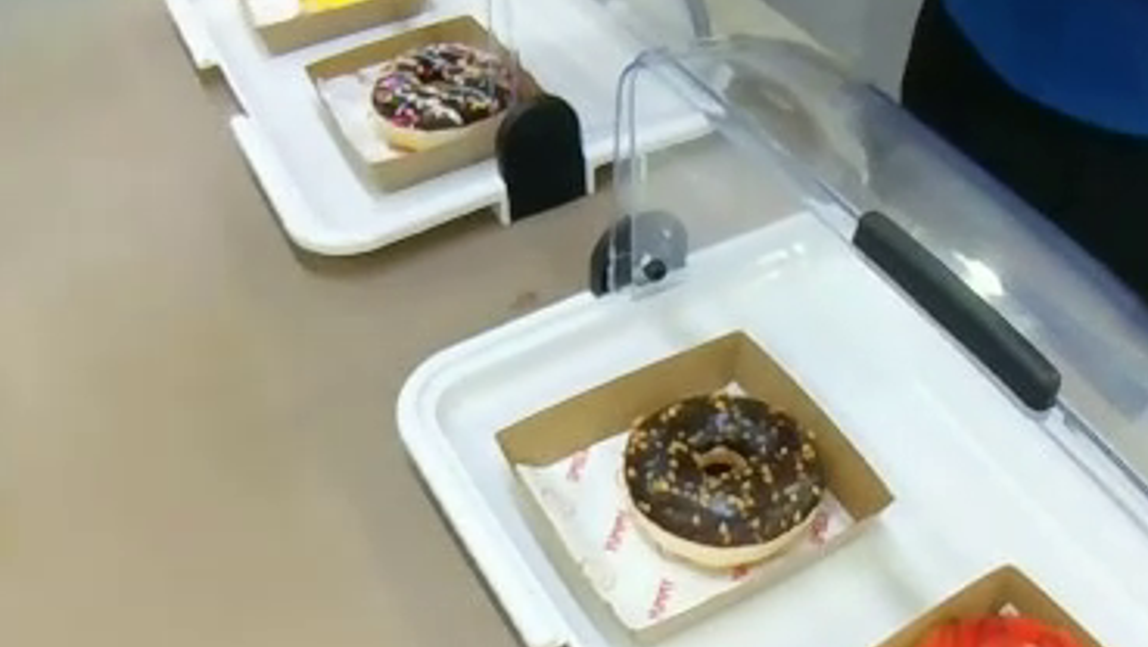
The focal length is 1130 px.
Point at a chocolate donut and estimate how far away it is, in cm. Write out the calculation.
Position in the image: (723, 474)
Opposite edges: (633, 503), (820, 456)
Size in pixels = √((820 - 633)² + (503 - 456)²) = 193 px
Actual size ≈ 9.0 cm
Distance from the camera = focal length × actual size / size in pixels = 1130 × 9.0 / 193 = 52.7 cm
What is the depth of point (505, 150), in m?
0.63
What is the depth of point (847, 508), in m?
0.53
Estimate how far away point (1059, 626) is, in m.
0.46
